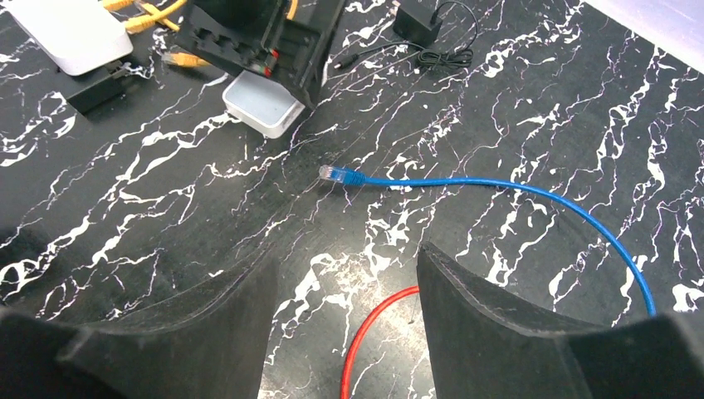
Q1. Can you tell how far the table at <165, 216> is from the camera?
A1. 13.4 inches

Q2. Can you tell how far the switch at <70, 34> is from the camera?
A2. 13.3 inches

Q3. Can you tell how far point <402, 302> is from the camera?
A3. 13.0 inches

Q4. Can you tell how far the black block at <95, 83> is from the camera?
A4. 14.0 inches

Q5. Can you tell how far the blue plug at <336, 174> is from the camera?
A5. 12.9 inches

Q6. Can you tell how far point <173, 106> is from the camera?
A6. 15.0 inches

